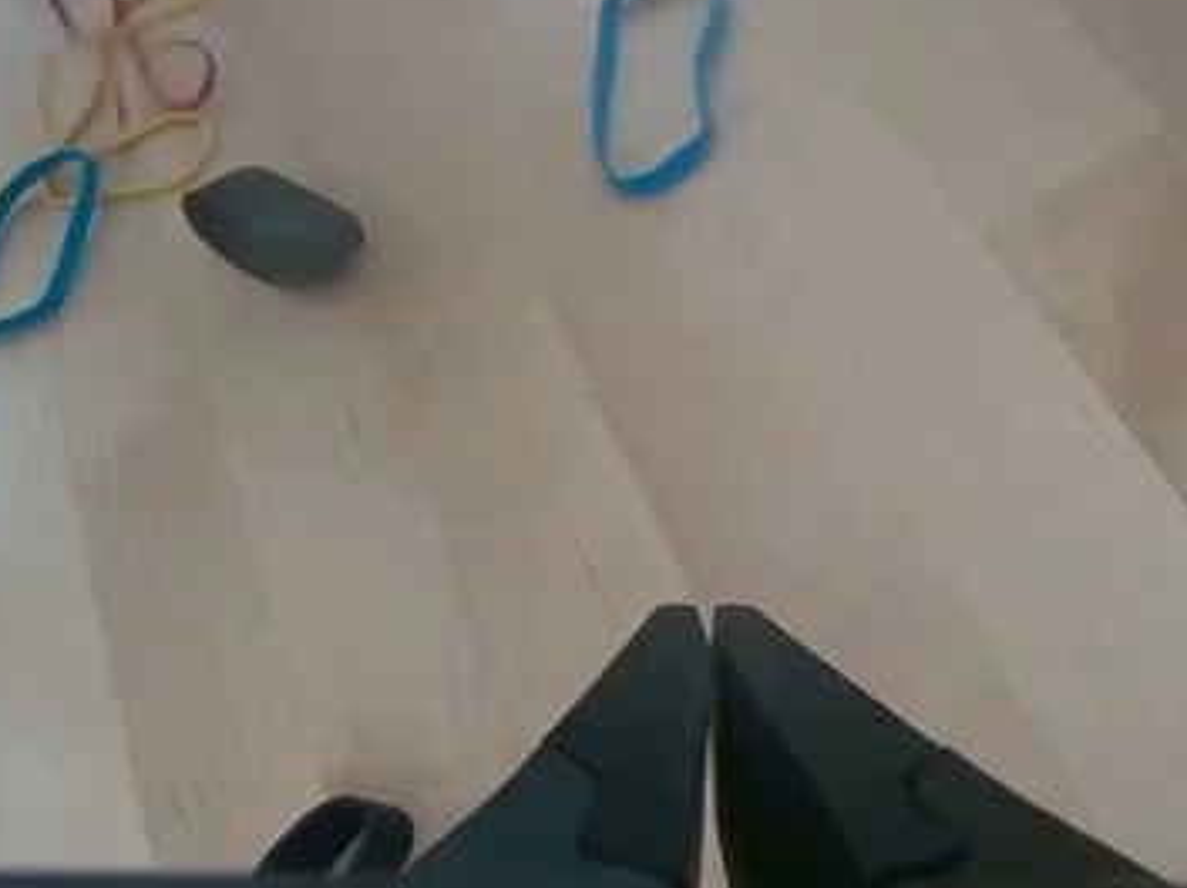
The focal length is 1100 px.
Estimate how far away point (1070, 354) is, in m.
0.23
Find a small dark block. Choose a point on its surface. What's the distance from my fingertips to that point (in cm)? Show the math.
Where the fingertips would meet: pixel (703, 681), depth ≈ 10.9 cm
Small dark block: pixel (284, 233), depth ≈ 28.6 cm
Forward = object depth - fingertip depth = 28.6 - 10.9 = 17.7 cm
Right of the fingertips ≈ -9.2 cm
Down from the fingertips ≈ -8.7 cm
Total distance = sqrt(forward^2 + right^2 + down^2) = sqrt(17.7^2 + (-9.2)^2 + (-8.7)^2) = 21.8 cm
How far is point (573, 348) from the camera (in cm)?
26.5
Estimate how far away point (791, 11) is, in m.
0.28
